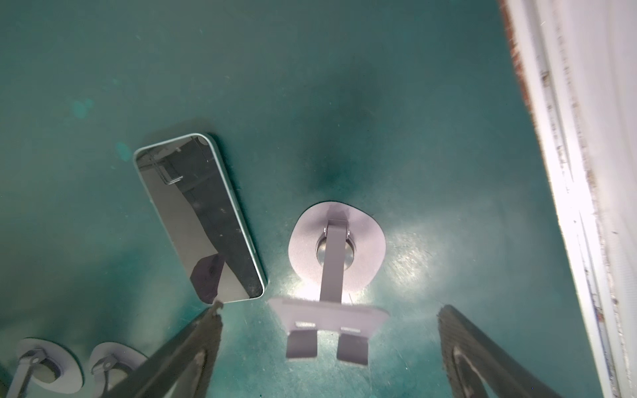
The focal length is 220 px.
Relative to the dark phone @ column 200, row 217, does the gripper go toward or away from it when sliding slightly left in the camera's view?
Toward
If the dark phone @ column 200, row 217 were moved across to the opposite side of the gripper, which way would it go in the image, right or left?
Right
